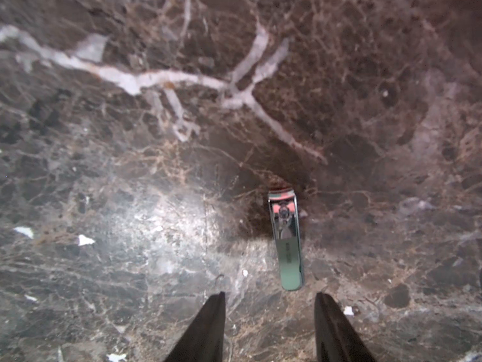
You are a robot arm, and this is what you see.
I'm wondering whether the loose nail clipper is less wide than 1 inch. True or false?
true
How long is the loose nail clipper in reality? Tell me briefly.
About 2.2 inches, I think.
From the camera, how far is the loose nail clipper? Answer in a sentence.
I'd say 4.3 inches.
